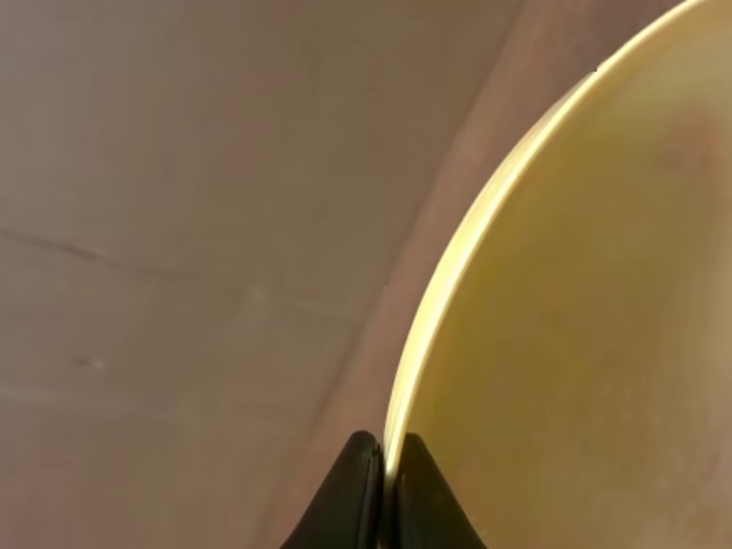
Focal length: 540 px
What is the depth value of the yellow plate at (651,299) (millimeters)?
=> Around 112 mm
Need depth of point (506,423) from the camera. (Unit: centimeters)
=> Around 11 cm
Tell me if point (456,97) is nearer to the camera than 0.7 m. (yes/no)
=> Yes
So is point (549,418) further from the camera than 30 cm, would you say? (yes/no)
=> No
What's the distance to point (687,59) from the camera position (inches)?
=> Around 4 in
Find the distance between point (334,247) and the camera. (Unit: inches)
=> Around 20 in
